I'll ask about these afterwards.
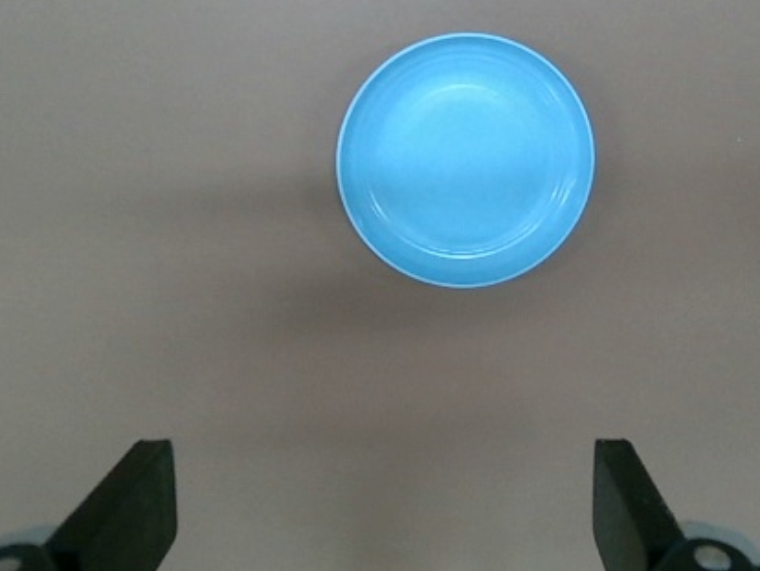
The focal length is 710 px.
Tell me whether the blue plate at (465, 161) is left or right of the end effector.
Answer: Right for the blue plate at (465, 161).
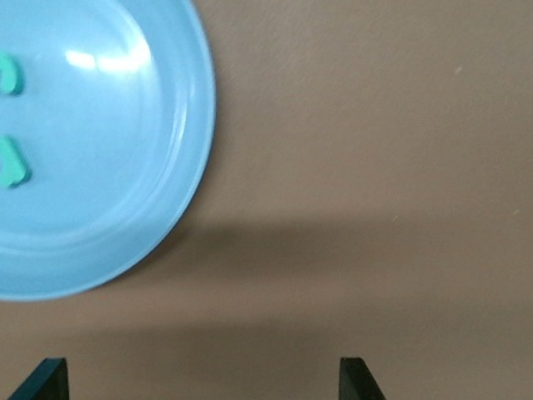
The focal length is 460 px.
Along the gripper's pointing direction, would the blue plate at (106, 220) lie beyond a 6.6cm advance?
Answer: yep
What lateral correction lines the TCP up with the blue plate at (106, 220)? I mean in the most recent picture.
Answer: 5.7cm left, approximately.
